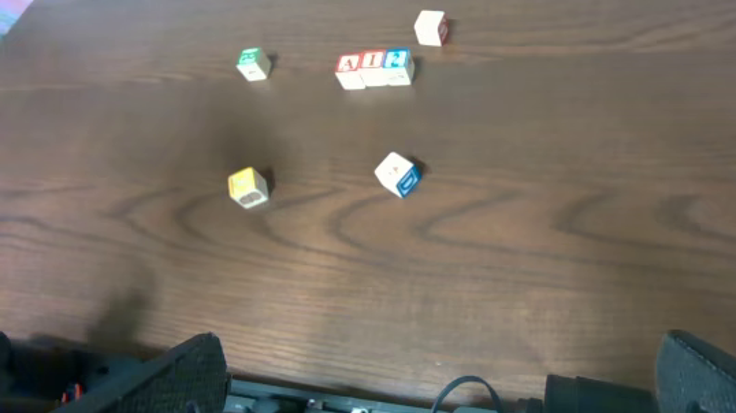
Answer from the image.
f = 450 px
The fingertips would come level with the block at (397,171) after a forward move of 354 millimetres.
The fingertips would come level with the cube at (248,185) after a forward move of 381 millimetres.
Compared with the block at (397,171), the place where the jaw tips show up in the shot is lower.
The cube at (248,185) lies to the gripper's left.
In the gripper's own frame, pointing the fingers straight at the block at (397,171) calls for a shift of 39 millimetres to the left and 88 millimetres down.
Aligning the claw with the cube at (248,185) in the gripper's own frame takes 208 millimetres to the left and 114 millimetres down.
